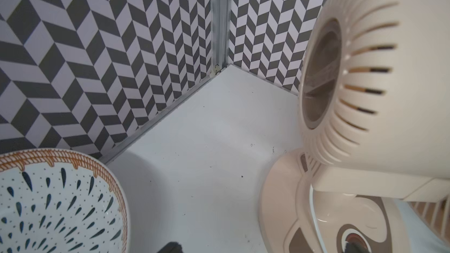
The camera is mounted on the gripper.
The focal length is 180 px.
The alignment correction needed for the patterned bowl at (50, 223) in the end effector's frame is 21.6 cm left and 8.1 cm down.
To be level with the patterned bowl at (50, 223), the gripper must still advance 7.6 cm.
